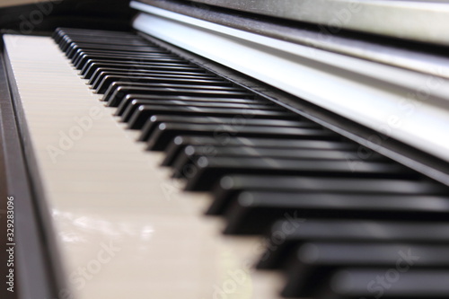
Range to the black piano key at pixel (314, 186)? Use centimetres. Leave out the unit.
37.2

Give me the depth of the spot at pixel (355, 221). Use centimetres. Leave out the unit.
34.5

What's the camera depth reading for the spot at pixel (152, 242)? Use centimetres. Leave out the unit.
35.0

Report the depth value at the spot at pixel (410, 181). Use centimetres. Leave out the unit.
38.3

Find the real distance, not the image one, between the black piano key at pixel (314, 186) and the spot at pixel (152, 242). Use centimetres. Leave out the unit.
6.4

